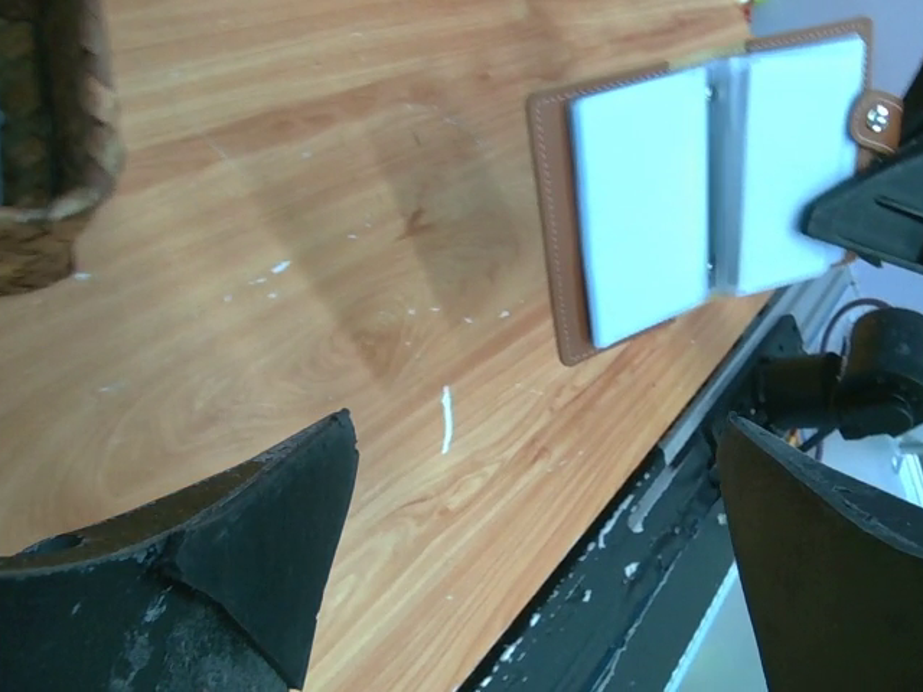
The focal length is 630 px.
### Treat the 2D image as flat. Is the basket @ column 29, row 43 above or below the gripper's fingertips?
In the 2D image, the basket @ column 29, row 43 is above the gripper's fingertips.

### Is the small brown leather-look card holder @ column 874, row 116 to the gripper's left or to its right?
I'm going with right.

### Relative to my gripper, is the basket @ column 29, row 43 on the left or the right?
The answer is left.

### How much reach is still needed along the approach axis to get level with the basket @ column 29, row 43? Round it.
I'd say 13 centimetres.

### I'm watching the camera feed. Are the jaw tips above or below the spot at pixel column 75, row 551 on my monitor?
The jaw tips appear above the spot at pixel column 75, row 551 in the photo.

